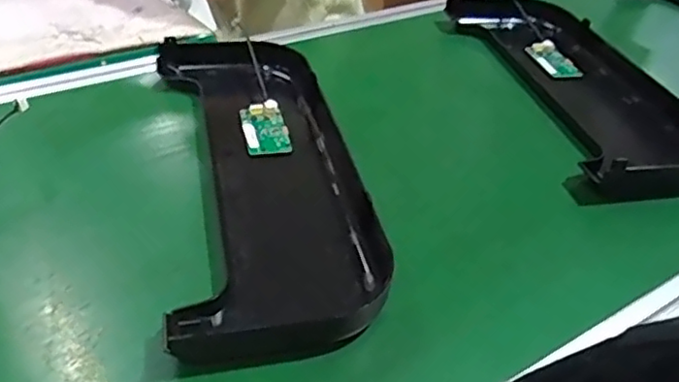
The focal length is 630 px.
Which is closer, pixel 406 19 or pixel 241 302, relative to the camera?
pixel 241 302

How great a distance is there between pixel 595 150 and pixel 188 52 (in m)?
0.53

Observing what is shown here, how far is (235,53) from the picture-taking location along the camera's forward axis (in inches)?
33.22

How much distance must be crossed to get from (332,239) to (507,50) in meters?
0.49

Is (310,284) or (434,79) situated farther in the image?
(434,79)

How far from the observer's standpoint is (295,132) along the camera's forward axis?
73.9 centimetres

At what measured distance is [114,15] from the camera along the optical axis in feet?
3.15

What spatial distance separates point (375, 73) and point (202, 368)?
72.1 cm

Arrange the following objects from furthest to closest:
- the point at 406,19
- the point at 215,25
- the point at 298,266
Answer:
the point at 215,25, the point at 406,19, the point at 298,266

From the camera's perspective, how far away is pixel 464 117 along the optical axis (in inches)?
38.34

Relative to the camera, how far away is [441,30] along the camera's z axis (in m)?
1.02

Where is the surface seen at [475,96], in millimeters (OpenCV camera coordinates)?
(208, -144, 965)

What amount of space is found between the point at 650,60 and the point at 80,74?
99.2cm

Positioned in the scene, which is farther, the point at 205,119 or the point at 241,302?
the point at 205,119

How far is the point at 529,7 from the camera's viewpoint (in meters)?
1.03

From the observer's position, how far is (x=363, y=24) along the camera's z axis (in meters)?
1.08

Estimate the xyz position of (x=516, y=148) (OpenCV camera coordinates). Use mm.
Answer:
(245, -58, 878)

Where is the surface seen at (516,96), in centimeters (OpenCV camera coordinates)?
(25.0, -13.4, 89.5)

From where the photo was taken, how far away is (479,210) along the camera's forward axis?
66.5 centimetres

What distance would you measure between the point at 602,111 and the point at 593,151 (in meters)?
0.16

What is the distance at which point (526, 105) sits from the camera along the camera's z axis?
874 millimetres

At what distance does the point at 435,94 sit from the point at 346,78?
166mm

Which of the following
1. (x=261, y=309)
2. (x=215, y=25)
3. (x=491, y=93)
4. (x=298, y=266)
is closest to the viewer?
(x=261, y=309)
